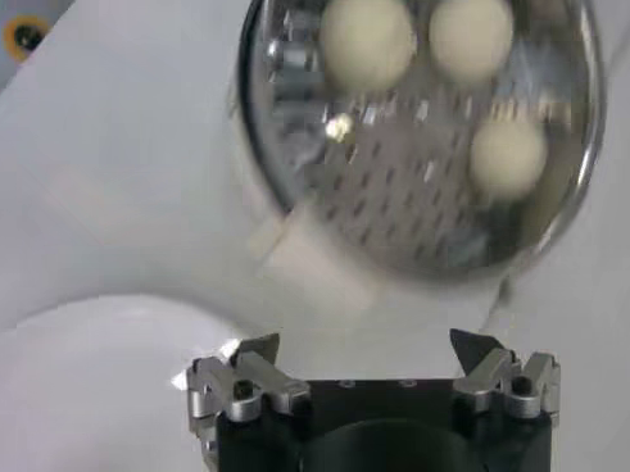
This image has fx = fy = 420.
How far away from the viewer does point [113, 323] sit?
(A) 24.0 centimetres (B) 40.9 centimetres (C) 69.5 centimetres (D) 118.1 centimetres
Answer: (B) 40.9 centimetres
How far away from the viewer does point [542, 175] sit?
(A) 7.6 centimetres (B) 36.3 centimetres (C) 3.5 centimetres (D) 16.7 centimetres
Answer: (B) 36.3 centimetres
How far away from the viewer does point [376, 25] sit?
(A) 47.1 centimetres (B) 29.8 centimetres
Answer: (B) 29.8 centimetres
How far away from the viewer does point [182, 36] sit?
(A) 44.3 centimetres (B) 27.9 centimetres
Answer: (A) 44.3 centimetres
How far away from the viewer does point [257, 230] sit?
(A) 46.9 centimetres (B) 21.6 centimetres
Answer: (A) 46.9 centimetres
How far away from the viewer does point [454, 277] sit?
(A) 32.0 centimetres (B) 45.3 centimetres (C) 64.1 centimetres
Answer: (A) 32.0 centimetres
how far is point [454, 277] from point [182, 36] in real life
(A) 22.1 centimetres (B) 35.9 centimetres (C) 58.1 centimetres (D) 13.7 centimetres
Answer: (B) 35.9 centimetres
